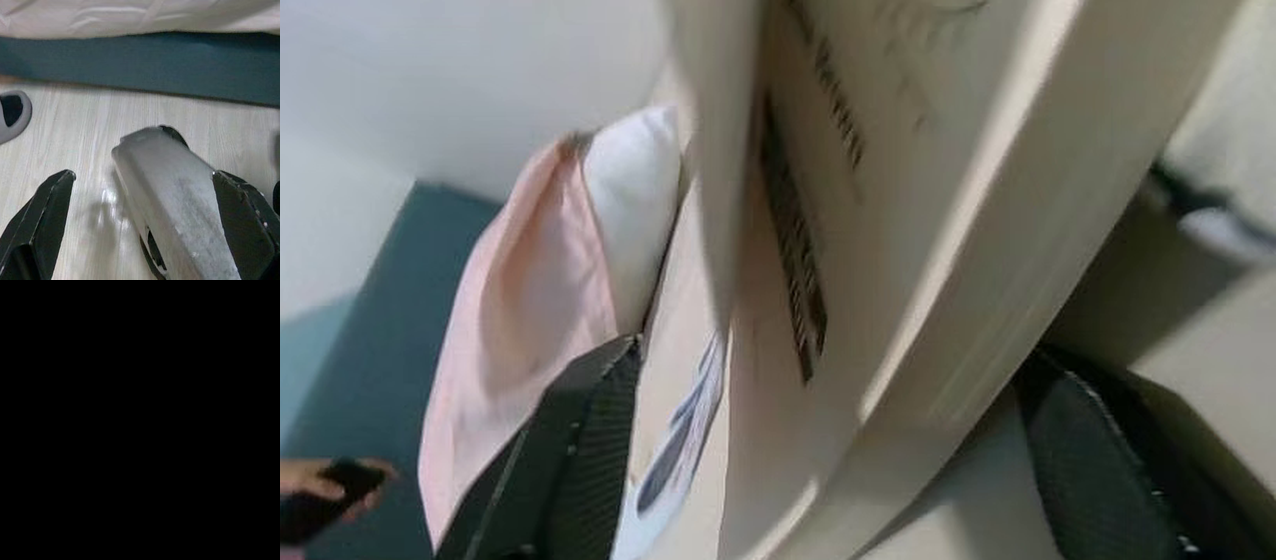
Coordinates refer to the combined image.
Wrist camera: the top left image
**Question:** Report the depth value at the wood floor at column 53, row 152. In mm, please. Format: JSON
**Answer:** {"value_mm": 511}

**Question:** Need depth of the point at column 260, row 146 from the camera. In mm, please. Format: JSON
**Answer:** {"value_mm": 570}

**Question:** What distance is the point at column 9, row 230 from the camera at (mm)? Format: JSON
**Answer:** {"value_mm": 69}

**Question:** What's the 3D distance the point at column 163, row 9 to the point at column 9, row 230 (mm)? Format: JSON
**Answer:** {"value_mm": 305}

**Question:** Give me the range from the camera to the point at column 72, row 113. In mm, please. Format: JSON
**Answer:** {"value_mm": 548}

